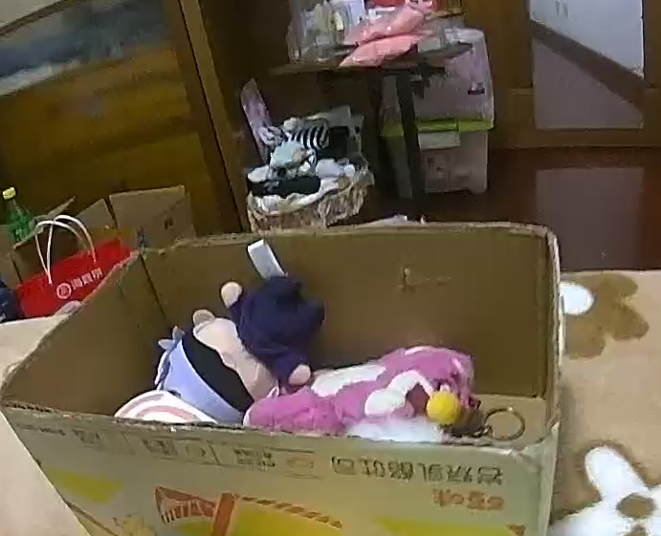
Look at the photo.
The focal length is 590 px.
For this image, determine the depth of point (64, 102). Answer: Somewhere near 143.5 cm.
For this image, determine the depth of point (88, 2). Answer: Somewhere near 131.0 cm.
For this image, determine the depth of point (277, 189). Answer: Somewhere near 132.5 cm.
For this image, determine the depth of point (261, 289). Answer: Somewhere near 33.3 cm.
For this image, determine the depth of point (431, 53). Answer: Somewhere near 111.1 cm.
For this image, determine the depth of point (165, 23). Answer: Somewhere near 130.6 cm.
